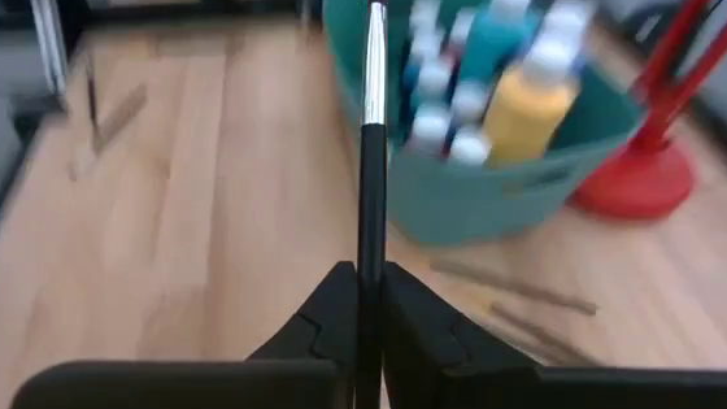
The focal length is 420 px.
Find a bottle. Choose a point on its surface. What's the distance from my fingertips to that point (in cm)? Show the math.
Where the fingertips would meet: at (373, 279), depth ≈ 10.9 cm
Bottle: at (536, 90), depth ≈ 27.3 cm
Ahead = object depth - fingertip depth = 27.3 - 10.9 = 16.4 cm
Right of the fingertips ≈ 12.3 cm
Down from the fingertips ≈ -9.5 cm
Total distance = √(ahead² + right² + down²) = √(16.4² + 12.3² + (-9.5)²) = 22.6 cm
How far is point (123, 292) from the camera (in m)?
0.342
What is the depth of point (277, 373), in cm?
3.4
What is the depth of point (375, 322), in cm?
9.3
